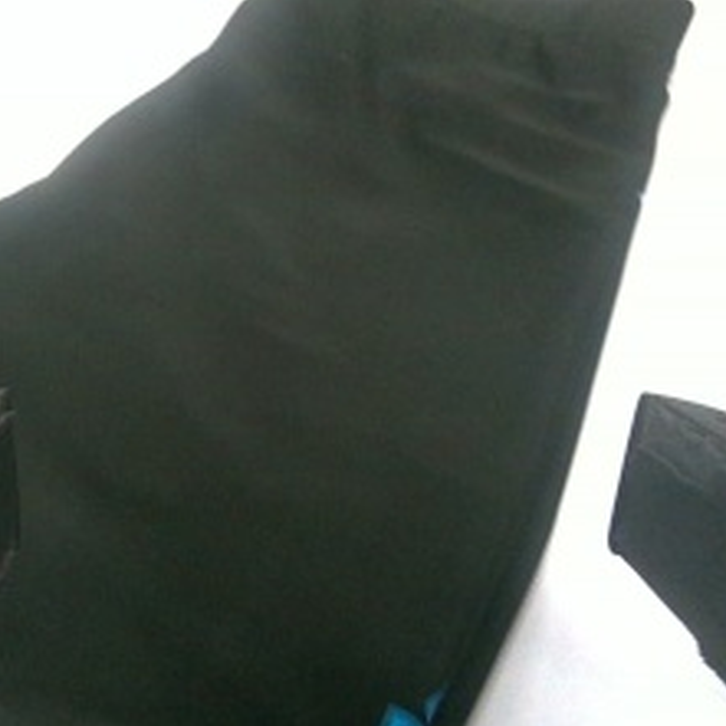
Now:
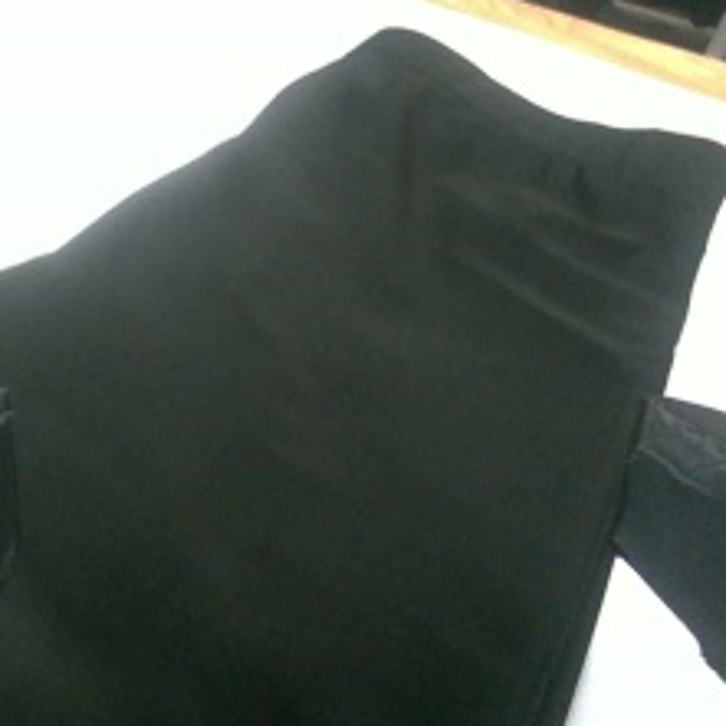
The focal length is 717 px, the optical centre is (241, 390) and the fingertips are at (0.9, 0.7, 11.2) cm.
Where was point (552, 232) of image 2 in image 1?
[514, 102]
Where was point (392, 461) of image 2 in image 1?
[376, 327]
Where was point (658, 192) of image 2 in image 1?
[616, 49]
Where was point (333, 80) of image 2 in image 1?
out of view
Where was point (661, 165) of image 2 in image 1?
[617, 23]
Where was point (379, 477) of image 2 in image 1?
[365, 343]
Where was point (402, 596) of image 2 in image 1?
[396, 442]
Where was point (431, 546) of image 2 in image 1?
[419, 398]
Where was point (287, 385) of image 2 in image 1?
[273, 272]
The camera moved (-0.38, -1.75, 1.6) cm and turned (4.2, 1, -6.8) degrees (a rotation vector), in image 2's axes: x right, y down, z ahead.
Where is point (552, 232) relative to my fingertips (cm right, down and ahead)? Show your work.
In image 1: (514, 102)
Lens distortion: small
With the camera's turn undone = (514, 102) rotated by (-4.2, -1, 6.8) degrees = (521, 195)
Shift in y = 195 - 232 = -37 px
Pixels from centre = 195 - 390 = -195 px
Depth = (focal length · move down - pixels from centre · move ahead) / shift = (717 · (-1.75) - (-195) · 1.6) / (-37) = (-1254.75 - (-312)) / (-37) = -942.75 / (-37) = 25.5 cm
Right of the camera = (x - centre x) · depth / focal length = (552 - 241) · 25.5 / 717 = 11.1 cm
Down from the camera = (y - centre y) · depth / focal length = (232 - 390) · 25.5 / 717 = -5.6 cm
From the fingertips = (right, down, depth) - fingertips = (11.1, -5.6, 25.5) - (0.9, 0.7, 11.2) = (10.2, -6.3, 14.3) cm
Between the fingers? no
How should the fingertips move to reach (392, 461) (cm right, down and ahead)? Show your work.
In image 1: (376, 327)
Lens distortion: small
With the camera's turn undone = (376, 327) rotated by (-4.2, -1, 6.8) degrees = (366, 395)
Shift in y = 395 - 461 = -66 px
Pixels from centre = 395 - 390 = 5 px
Depth = (focal length · move down - pixels from centre · move ahead) / shift = (717 · (-1.75) - 5 · 1.6) / (-66) = (-1254.75 - 8) / (-66) = -1262.75 / (-66) = 19.1 cm
Right of the camera = (x - centre x) · depth / focal length = (392 - 241) · 19.1 / 717 = 4.0 cm
Down from the camera = (y - centre y) · depth / focal length = (461 - 390) · 19.1 / 717 = 1.9 cm
From the fingertips = (right, down, depth) - fingertips = (4.0, 1.9, 19.1) - (0.9, 0.7, 11.2) = (3.1, 1.2, 7.9) cm
Between the fingers? no
